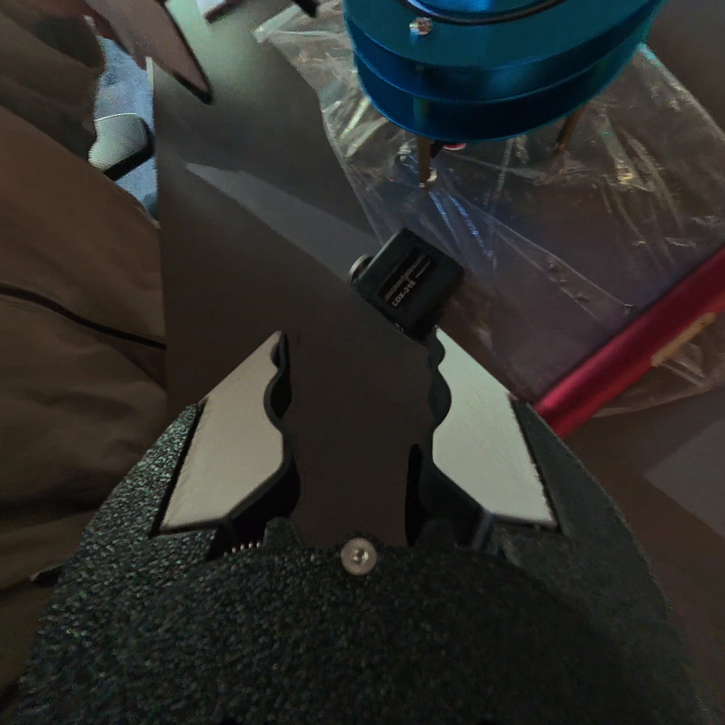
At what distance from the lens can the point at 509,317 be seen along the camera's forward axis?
15.6 cm

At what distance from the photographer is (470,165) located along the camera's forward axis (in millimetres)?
170

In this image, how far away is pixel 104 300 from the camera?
0.248m

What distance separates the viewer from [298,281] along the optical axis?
186 mm

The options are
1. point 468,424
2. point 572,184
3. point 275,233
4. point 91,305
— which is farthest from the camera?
point 91,305

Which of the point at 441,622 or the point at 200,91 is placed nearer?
the point at 441,622

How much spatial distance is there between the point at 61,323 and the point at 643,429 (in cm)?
36.4

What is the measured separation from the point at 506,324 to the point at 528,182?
7.8 cm

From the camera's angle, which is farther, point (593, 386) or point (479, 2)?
point (593, 386)

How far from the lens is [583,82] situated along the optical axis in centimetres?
11.2

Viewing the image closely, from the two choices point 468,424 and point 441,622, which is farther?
point 468,424

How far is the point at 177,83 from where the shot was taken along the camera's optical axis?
0.229 meters

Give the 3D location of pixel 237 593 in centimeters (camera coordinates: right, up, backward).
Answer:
(-1.9, -3.6, -4.7)

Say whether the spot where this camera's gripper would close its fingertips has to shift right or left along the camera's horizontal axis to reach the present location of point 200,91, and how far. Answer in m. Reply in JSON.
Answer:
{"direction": "left", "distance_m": 0.073}

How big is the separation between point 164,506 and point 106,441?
22.3 cm

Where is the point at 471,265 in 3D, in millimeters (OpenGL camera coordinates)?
(58, 52, -163)

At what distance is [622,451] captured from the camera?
0.138m

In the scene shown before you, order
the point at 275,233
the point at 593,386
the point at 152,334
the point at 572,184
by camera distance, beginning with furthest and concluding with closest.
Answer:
the point at 152,334
the point at 275,233
the point at 572,184
the point at 593,386

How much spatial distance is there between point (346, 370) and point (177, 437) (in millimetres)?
102

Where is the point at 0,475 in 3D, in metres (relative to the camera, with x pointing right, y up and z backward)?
(-0.206, -0.064, -0.173)

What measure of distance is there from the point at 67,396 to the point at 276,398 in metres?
0.218

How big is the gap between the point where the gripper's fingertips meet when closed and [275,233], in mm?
96

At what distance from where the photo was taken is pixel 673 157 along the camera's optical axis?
0.490 ft

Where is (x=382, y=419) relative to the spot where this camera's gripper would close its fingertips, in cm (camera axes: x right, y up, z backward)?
(1.1, -4.6, -1.2)

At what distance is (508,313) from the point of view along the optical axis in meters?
0.156

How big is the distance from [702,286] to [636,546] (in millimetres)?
134

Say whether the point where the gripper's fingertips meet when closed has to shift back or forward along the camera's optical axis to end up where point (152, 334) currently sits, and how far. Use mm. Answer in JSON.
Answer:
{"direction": "forward", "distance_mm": 125}
